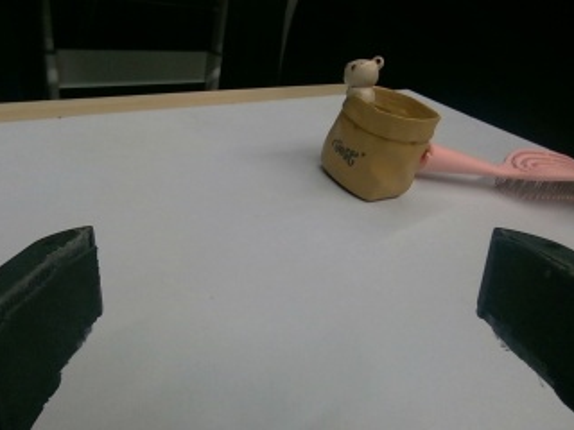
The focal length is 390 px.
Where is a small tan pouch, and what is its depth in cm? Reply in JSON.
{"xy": [382, 131], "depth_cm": 30.1}
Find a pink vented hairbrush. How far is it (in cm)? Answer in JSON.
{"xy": [539, 174], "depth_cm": 39.0}
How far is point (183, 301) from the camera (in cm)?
21.1
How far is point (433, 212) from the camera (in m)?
0.345
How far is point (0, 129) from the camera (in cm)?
32.1
